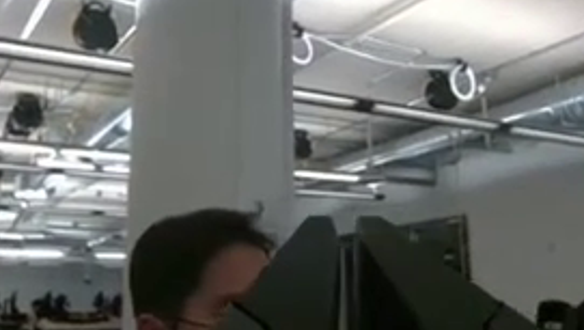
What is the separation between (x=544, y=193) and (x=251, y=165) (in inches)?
140.75

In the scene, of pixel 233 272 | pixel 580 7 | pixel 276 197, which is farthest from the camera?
pixel 580 7

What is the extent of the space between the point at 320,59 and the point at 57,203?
95.00 inches

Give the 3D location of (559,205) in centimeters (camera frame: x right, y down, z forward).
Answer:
(212.5, 32.1, 560.6)

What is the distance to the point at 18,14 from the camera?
4153 millimetres

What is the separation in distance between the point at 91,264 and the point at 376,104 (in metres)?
2.536

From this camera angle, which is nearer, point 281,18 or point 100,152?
point 281,18

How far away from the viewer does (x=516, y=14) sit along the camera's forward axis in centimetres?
451.4

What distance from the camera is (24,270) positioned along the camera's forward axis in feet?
17.628

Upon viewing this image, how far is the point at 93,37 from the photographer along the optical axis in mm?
4140

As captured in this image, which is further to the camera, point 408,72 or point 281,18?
point 408,72

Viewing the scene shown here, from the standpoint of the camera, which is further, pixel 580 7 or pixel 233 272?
pixel 580 7

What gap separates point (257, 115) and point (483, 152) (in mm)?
3563

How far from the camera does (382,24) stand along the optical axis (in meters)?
4.540

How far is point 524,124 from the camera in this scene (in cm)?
549.6

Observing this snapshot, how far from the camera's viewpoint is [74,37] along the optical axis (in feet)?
14.294

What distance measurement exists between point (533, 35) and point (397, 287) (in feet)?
16.795

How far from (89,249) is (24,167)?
833 mm

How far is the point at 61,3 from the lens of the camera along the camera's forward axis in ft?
13.315

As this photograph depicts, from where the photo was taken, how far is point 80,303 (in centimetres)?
538.3

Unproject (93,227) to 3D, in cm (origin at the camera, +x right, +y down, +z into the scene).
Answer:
(-159.4, 49.6, 563.8)

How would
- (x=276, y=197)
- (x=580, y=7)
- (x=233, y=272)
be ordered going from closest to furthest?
1. (x=233, y=272)
2. (x=276, y=197)
3. (x=580, y=7)

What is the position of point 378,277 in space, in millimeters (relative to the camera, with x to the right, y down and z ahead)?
(11, 15, 92)
